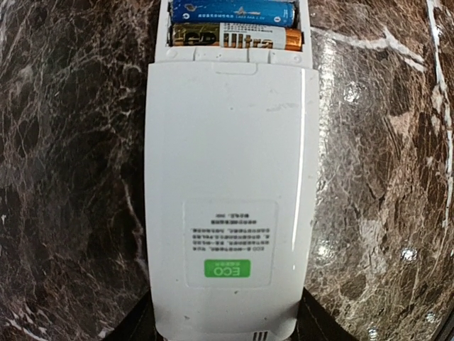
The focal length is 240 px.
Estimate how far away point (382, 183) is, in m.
0.095
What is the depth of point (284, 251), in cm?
7.4
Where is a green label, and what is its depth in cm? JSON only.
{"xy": [216, 268], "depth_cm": 7.4}
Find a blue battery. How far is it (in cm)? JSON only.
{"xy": [277, 13], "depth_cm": 6.9}
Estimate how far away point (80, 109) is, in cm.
8.5
